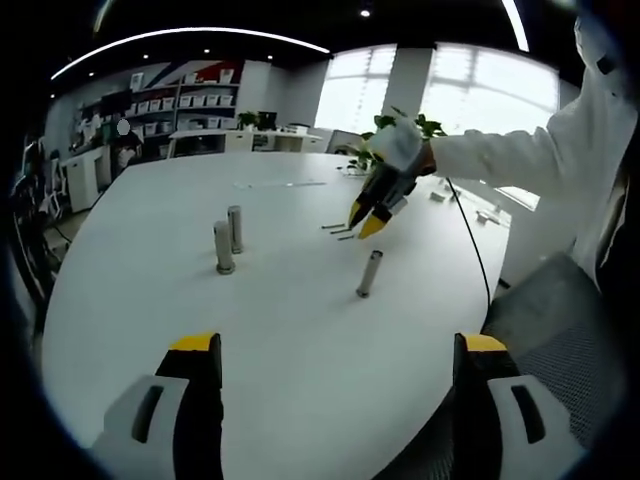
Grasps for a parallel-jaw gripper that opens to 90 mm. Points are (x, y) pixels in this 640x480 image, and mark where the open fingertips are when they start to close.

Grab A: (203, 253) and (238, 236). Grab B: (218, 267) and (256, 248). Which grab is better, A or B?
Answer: A

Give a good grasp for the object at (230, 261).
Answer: [[206, 248], [239, 244]]

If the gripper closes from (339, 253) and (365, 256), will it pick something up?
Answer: No

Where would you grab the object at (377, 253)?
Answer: [[366, 262], [373, 286]]

